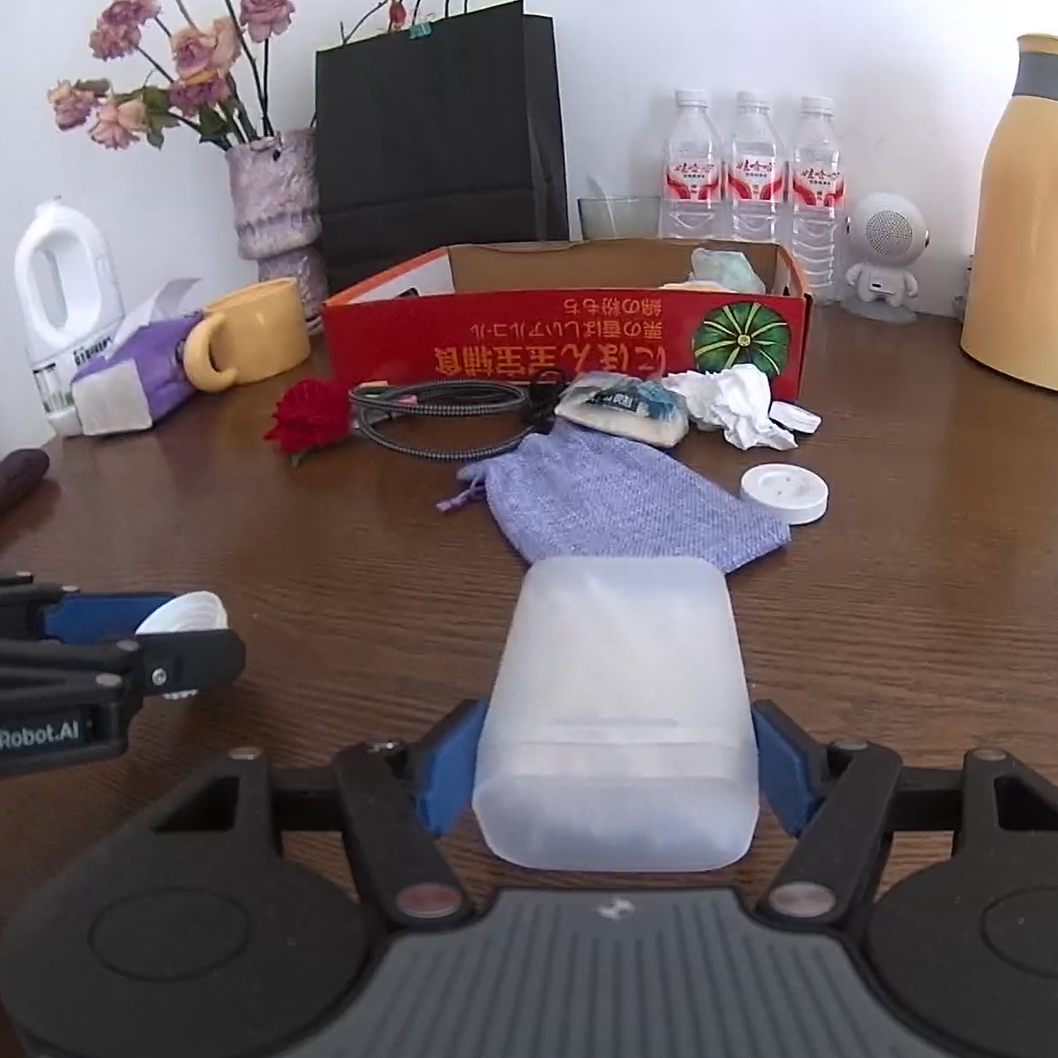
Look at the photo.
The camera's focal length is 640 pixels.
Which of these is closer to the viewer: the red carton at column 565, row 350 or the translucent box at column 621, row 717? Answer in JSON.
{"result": "translucent box"}

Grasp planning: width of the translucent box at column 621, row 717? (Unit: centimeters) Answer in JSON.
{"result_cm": 5.3}

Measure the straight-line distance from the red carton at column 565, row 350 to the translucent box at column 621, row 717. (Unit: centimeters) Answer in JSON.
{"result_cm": 31.6}

